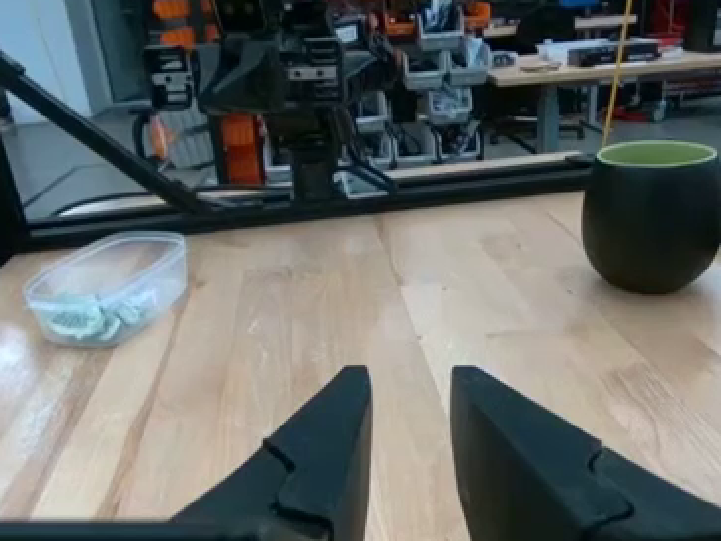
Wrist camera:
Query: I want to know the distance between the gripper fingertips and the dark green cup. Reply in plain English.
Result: About 16 inches straight-line.
